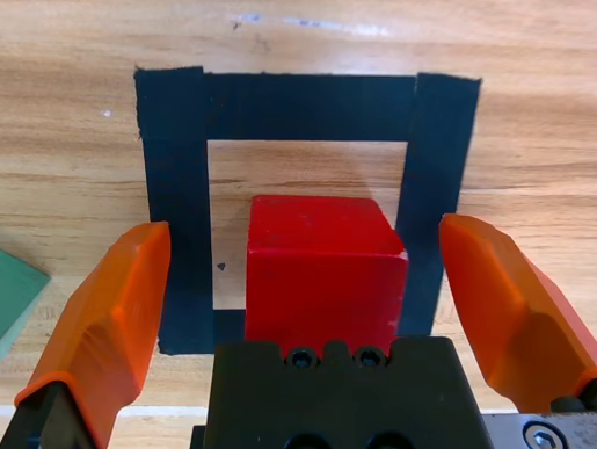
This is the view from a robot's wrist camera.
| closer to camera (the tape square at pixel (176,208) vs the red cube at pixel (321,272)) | The red cube |
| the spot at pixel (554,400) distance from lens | 8.5 cm |
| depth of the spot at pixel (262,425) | 6.7 cm |
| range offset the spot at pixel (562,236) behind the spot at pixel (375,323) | 4.4 cm |
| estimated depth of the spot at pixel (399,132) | 14.2 cm |
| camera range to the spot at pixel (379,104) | 13.8 cm |
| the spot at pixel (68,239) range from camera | 15.0 cm |
